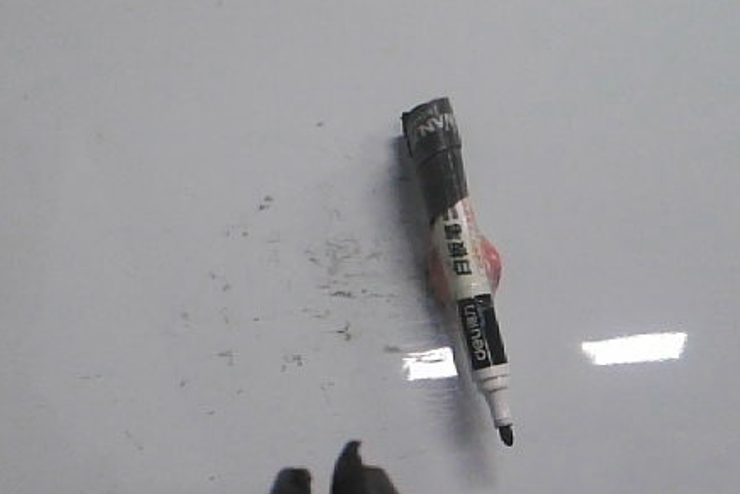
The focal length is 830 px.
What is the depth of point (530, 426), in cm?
34.1
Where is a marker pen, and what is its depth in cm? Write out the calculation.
Location: (430, 129)
Edges: (423, 103), (509, 446)
Span in the image = sqrt((509 - 423)^2 + (446 - 103)^2) = 354 px
Actual span: about 14.0 cm
Distance from the camera = focal length * actual span / span in the image = 830 * 14.0 / 354 = 32.8 cm
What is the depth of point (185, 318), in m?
0.35
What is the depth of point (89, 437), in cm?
35.1
